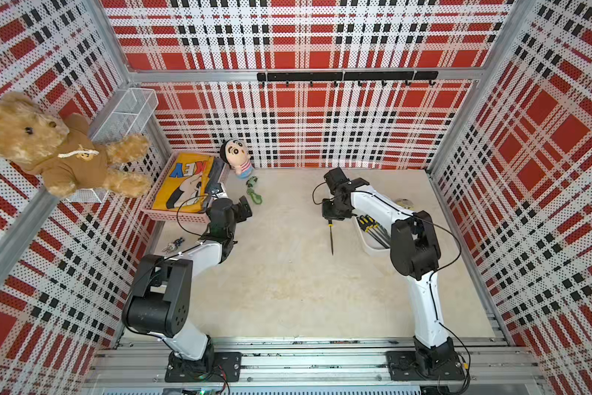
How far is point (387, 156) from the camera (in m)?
1.249
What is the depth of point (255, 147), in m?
1.208
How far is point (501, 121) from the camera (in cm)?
87.3
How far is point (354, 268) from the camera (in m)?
0.945
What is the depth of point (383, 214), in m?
0.644
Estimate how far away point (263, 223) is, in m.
1.064
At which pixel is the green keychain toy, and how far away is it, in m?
(257, 198), 1.140 m
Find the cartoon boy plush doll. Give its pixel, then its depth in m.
(236, 153), 1.103 m
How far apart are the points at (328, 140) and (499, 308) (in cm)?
85.5
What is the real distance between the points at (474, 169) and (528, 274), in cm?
39.9
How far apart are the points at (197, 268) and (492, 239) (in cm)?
93.7
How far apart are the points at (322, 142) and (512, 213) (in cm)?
71.6
